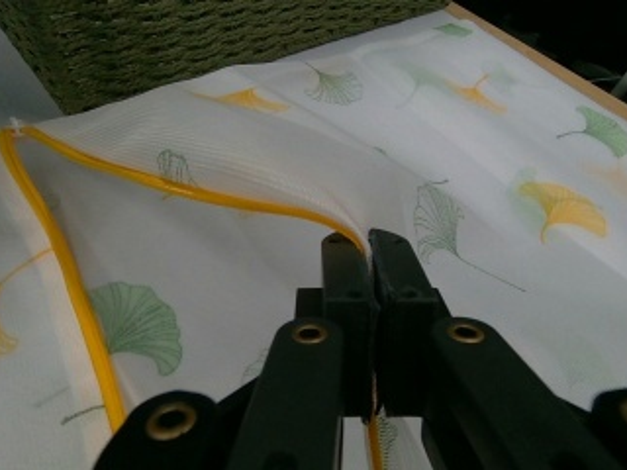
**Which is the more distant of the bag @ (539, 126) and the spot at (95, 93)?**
The bag @ (539, 126).

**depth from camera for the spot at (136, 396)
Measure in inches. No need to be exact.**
7 in.

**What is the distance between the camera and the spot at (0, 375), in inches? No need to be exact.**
7 in.

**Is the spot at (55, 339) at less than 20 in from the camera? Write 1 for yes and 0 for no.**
1

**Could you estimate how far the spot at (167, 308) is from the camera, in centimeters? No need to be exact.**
19 cm.

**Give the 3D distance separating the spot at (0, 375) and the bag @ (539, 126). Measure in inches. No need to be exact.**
14 in.

